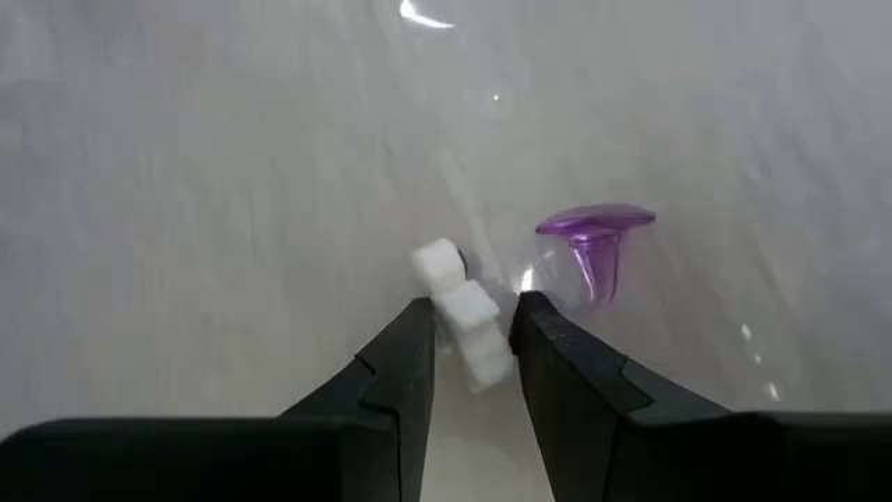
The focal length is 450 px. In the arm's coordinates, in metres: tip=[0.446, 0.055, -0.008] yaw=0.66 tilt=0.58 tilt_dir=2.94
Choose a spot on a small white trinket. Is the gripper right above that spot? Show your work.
Small white trinket: pixel (467, 320)
Where the gripper would land: (488, 325)
Error right in the picture ≈ 0.000 m
Error up in the picture ≈ 0.002 m
Picture right, in the arm's axes = (cos(yaw), sin(yaw)) = (cos(0.66), sin(0.66)) = (0.790, 0.613)
Picture up, in the arm's axes = (-sin(yaw), cos(yaw)) = (-0.613, 0.790)
Move = error right × picture right + error up × picture up = 0.000 × (0.790, 0.613) + 0.002 × (-0.613, 0.790) = (-0.001, 0.002) m
Goal = tip + move = (0.446, 0.055) + (-0.001, 0.002) = (0.445, 0.057) m
Distance to move = √((-0.001)² + 0.002²) = 0.002 m
Lined up (within 0.02 m)? 0.002 < 0.02, so yes
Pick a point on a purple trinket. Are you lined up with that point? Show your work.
Purple trinket: pixel (597, 240)
Where the gripper would land: (488, 325)
Error right in the picture ≈ 0.026 m
Error up in the picture ≈ 0.019 m
Picture right, in the arm's axes = (cos(yaw), sin(yaw)) = (cos(0.66), sin(0.66)) = (0.790, 0.613)
Picture up, in the arm's axes = (-sin(yaw), cos(yaw)) = (-0.613, 0.790)
Move = error right × picture right + error up × picture up = 0.026 × (0.790, 0.613) + 0.019 × (-0.613, 0.790) = (0.009, 0.031) m
Goal = tip + move = (0.446, 0.055) + (0.009, 0.031) = (0.455, 0.086) m
Distance to move = √(0.009² + 0.031²) = 0.032 m
Lined up (within 0.02 m)? 0.032 ≥ 0.02, so no
